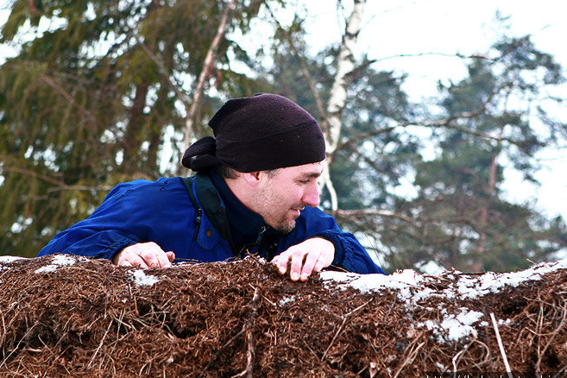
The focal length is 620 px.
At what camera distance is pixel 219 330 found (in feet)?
7.67

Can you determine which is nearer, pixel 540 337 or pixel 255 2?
pixel 540 337

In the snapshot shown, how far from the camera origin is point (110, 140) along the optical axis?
9.03 metres

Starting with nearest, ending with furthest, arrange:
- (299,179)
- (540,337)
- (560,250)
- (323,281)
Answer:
1. (540,337)
2. (323,281)
3. (299,179)
4. (560,250)

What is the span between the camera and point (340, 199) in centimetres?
2295

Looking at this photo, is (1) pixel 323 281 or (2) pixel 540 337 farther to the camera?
(1) pixel 323 281

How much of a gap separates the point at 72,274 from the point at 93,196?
612cm

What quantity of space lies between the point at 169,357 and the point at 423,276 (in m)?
1.06

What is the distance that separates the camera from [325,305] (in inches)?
93.5

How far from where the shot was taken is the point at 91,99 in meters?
9.10

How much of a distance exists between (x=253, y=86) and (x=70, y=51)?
292cm

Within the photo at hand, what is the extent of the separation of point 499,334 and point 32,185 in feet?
24.6

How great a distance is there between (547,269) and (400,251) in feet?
24.4

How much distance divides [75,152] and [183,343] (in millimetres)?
7140

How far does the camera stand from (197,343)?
7.55 ft

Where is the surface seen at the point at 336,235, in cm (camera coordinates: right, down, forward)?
(28, 24, 327)

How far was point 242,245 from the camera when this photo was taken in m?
3.46

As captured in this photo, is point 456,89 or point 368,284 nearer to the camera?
point 368,284

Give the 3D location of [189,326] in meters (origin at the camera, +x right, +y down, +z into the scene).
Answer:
(-0.36, 0.53, 2.38)

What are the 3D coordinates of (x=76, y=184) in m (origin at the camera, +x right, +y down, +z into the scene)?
(-3.02, -0.07, 8.99)

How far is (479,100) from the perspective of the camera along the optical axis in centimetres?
2888

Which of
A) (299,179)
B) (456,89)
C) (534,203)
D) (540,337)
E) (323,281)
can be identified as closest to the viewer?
(540,337)

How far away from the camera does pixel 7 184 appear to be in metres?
8.35
